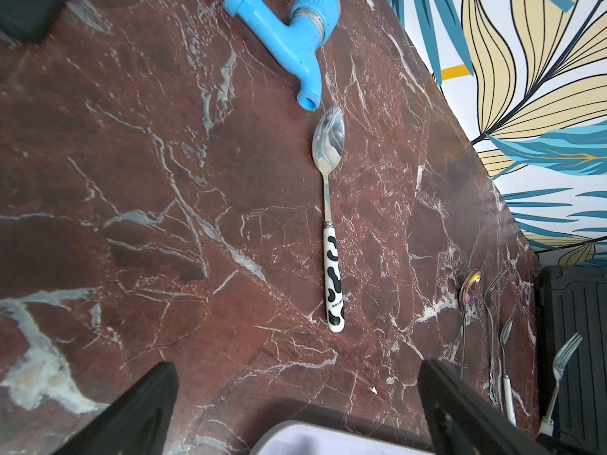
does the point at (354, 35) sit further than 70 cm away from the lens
no
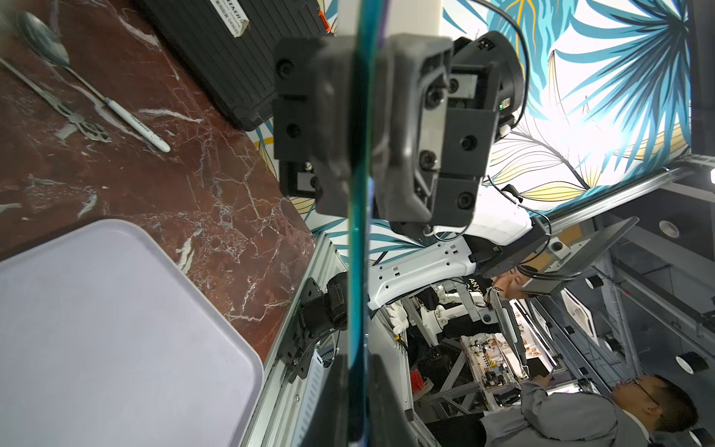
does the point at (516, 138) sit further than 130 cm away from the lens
no
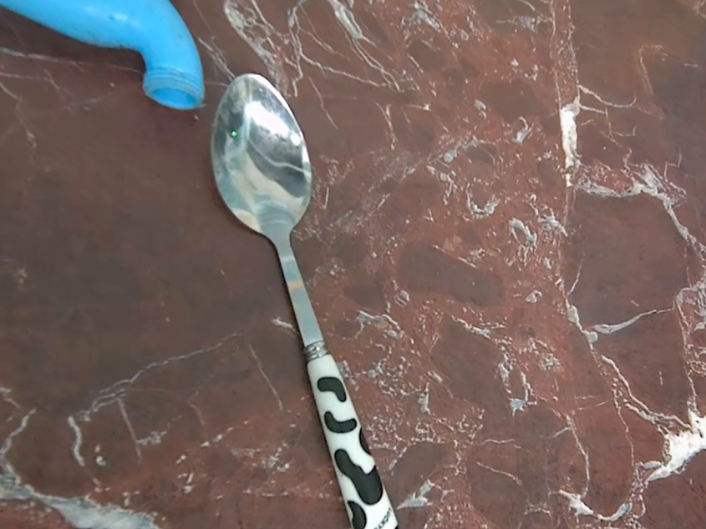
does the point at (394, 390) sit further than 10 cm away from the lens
yes
